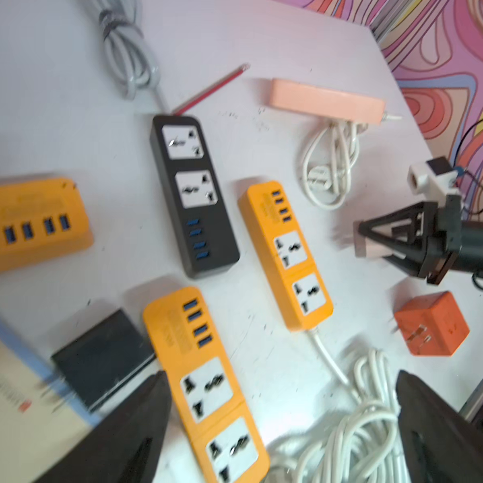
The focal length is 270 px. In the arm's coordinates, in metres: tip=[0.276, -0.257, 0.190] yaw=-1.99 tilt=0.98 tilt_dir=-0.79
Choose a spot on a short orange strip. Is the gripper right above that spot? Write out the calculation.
Short orange strip: at (203, 377)
Going straight down, the gripper lands at: (191, 376)
Error right in the image ≈ 0.010 m
Error up in the image ≈ -0.001 m
Image right, in the arm's axes = (cos(yaw), sin(yaw)) = (cos(-1.99), sin(-1.99)) = (-0.407, -0.913)
Image up, in the arm's axes = (-sin(yaw), cos(yaw)) = (0.913, -0.407)
Move = error right * image right + error up * image up = 0.010 * (-0.407, -0.913) + (-0.001) * (0.913, -0.407) = (-0.005, -0.009) m
New position = tip + move = (0.276, -0.257) + (-0.005, -0.009) = (0.271, -0.266) m
Distance to move = sqrt((-0.005)^2 + (-0.009)^2) = 0.010 m
Lined up (within 0.02 m)? 0.010 < 0.02, so yes
